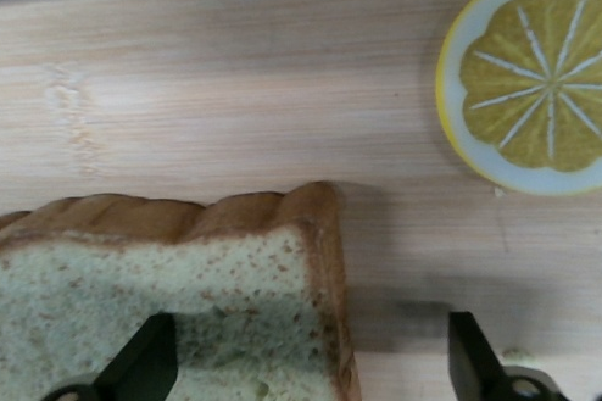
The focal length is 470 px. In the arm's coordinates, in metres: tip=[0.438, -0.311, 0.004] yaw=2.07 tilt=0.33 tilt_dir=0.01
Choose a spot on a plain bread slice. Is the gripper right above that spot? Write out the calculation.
Plain bread slice: pixel (195, 343)
Spot straight below the gripper: (314, 321)
Gap right in the picture ≈ -0.032 m
Gap up in the picture ≈ 0.007 m (measured parallel to the ground, though from here the point appears below the landing spot)
Picture right, in the arm's axes = (cos(yaw), sin(yaw)) = (cos(2.07), sin(2.07)) = (-0.479, 0.878)
Picture up, in the arm's axes = (-sin(yaw), cos(yaw)) = (-0.878, -0.479)
Move = gap right * picture right + gap up * picture up = -0.032 * (-0.479, 0.878) + 0.007 * (-0.878, -0.479) = (0.009, -0.031) m
Target = tip + move = (0.438, -0.311) + (0.009, -0.031) = (0.447, -0.342) m
Length of the move = sqrt(0.009^2 + (-0.031)^2) = 0.032 m
Lined up (within 0.02 m)? 0.032 >= 0.02, so no
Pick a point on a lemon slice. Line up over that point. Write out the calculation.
Lemon slice: pixel (566, 72)
Spot straight below the gripper: (314, 321)
Gap right in the picture ≈ 0.066 m
Gap up in the picture ≈ 0.093 m
Picture right, in the arm's axes = (cos(yaw), sin(yaw)) = (cos(2.07), sin(2.07)) = (-0.479, 0.878)
Picture up, in the arm's axes = (-sin(yaw), cos(yaw)) = (-0.878, -0.479)
Move = gap right * picture right + gap up * picture up = 0.066 * (-0.479, 0.878) + 0.093 * (-0.878, -0.479) = (-0.113, 0.013) m
Target = tip + move = (0.438, -0.311) + (-0.113, 0.013) = (0.325, -0.298) m
Length of the move = sqrt((-0.113)^2 + 0.013^2) = 0.114 m
Lined up already (within 0.02 m)? 0.114 >= 0.02, so no
